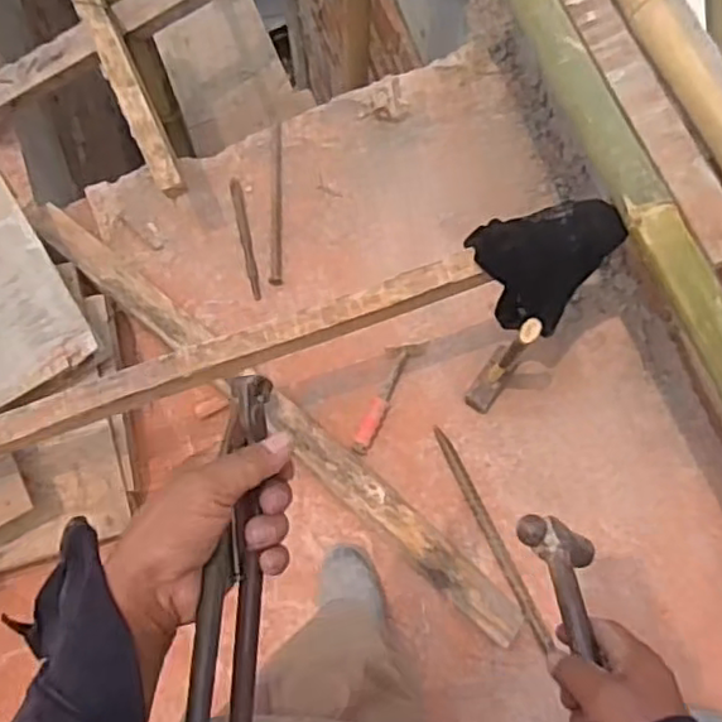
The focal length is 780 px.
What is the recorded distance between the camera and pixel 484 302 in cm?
154.5

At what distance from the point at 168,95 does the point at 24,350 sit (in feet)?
2.412

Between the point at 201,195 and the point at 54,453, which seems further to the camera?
the point at 201,195

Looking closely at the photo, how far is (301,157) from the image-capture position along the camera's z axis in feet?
5.182

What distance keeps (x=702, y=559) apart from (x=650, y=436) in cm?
22.9

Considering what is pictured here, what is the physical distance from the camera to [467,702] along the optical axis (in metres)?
1.307

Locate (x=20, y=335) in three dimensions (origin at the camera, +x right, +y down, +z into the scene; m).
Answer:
(-0.588, -0.045, 1.347)

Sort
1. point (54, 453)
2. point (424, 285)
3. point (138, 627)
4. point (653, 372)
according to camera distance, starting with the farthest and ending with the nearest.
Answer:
1. point (653, 372)
2. point (54, 453)
3. point (424, 285)
4. point (138, 627)

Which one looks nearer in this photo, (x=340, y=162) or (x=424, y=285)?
(x=424, y=285)

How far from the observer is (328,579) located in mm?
1308

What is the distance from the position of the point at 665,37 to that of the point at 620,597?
35.85 inches

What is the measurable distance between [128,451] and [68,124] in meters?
1.337

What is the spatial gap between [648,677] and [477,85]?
1.346m

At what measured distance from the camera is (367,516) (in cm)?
134.7

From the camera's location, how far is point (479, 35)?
5.304 feet

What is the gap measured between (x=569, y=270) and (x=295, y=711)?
2.546ft

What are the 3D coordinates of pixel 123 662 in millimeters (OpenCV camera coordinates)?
(-129, 163, 424)

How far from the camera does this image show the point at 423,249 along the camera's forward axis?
150.6cm

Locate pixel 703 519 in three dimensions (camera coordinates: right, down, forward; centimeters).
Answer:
(60.9, 28.1, 139.3)

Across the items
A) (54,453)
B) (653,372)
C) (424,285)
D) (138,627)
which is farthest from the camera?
(653,372)

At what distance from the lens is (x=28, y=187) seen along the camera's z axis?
158.0 cm

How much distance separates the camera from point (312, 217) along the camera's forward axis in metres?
1.569

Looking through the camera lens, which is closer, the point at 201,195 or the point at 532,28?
the point at 532,28
